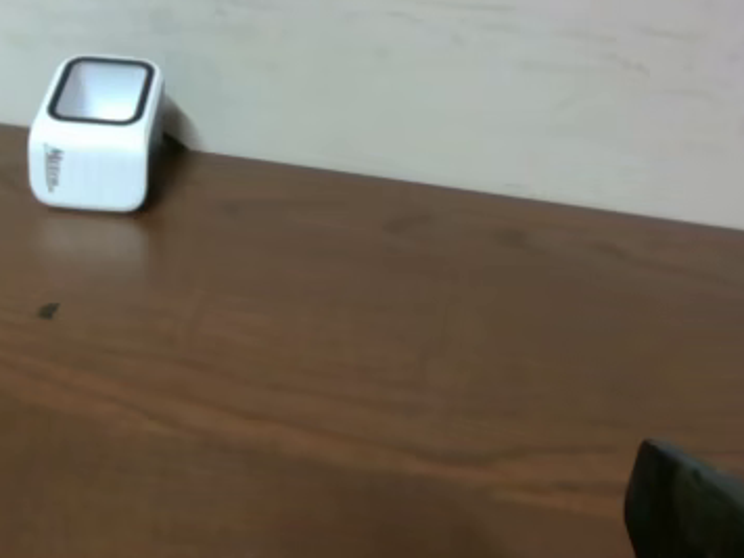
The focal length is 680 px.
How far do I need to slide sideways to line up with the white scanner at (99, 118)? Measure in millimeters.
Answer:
133 to the left
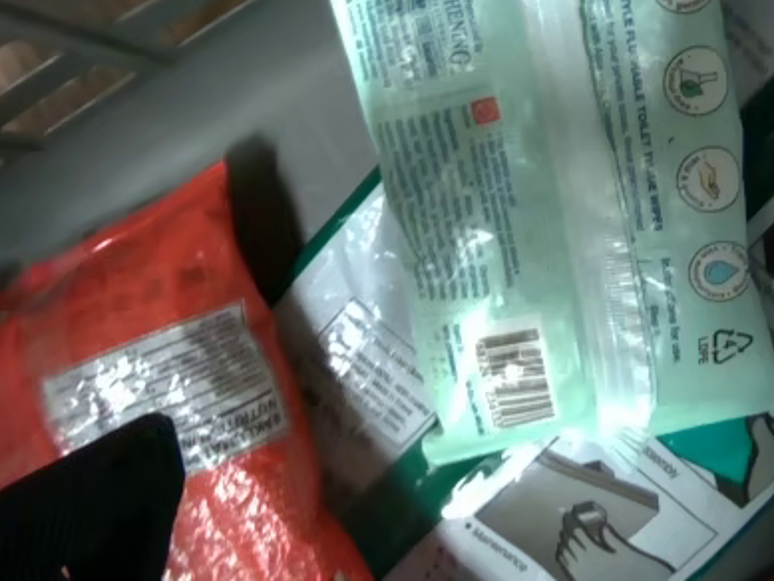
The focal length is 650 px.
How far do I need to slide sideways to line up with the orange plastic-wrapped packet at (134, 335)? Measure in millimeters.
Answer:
71 to the left
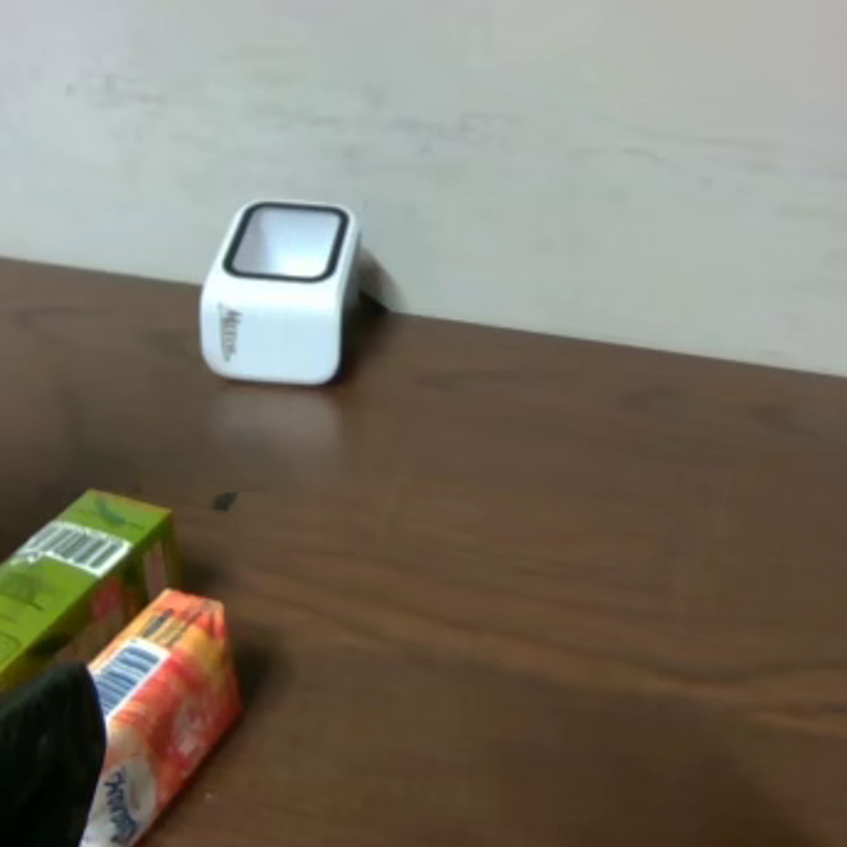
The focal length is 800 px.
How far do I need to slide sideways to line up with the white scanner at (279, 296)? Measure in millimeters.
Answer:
132 to the left
